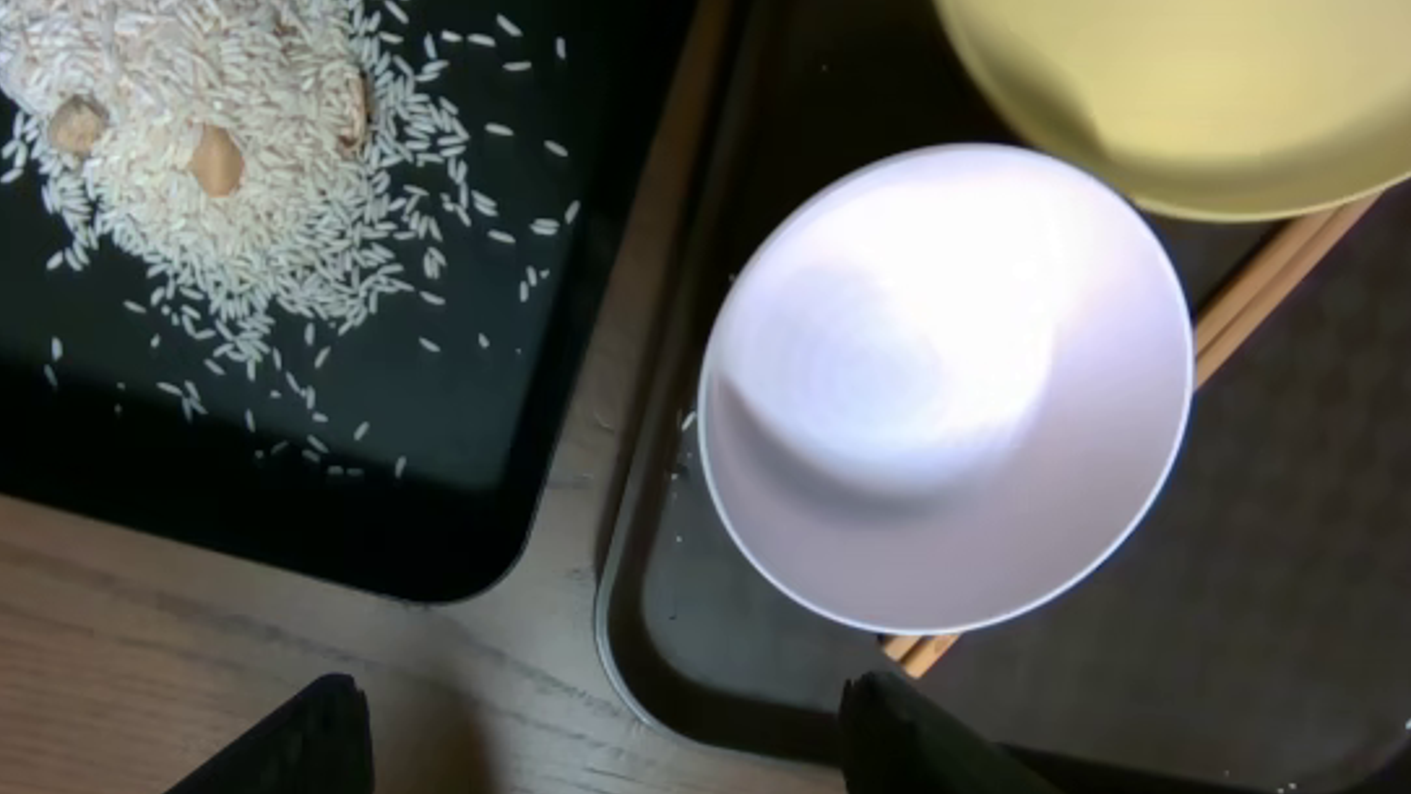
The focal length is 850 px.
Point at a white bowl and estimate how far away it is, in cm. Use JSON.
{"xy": [948, 378], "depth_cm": 24.3}
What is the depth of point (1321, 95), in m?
0.225
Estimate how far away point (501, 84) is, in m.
0.221
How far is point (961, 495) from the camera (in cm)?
24.7
